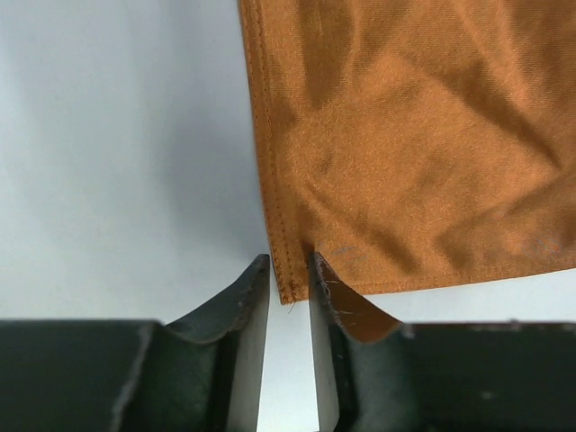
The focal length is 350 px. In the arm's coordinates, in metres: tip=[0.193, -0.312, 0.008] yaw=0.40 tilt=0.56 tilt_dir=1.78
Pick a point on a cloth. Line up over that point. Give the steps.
Cloth: pixel (415, 121)
Spot straight below the gripper: (285, 252)
Offset right in the image: about 0.052 m
Offset up in the image: about 0.054 m
Image right, in the arm's axes = (cos(yaw), sin(yaw)) = (cos(0.40), sin(0.40)) = (0.921, 0.389)
Image up, in the arm's axes = (-sin(yaw), cos(yaw)) = (-0.389, 0.921)
Move = offset right * image right + offset up * image up = 0.052 * (0.921, 0.389) + 0.054 * (-0.389, 0.921) = (0.027, 0.070) m
Target = tip + move = (0.193, -0.312) + (0.027, 0.070) = (0.220, -0.242) m
Distance to move = sqrt(0.027^2 + 0.070^2) = 0.075 m
Lined up already (within 0.02 m)? 0.075 >= 0.02, so no
